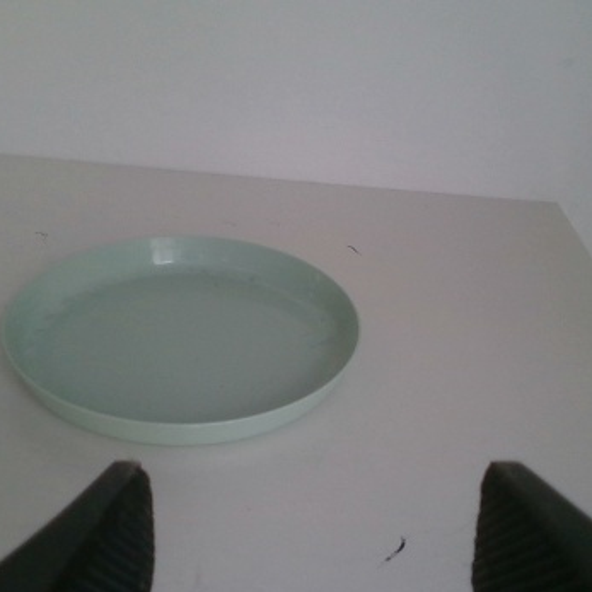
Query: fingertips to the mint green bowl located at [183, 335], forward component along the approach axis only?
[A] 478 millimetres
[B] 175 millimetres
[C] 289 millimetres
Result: C
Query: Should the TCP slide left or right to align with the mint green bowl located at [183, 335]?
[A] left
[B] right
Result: A
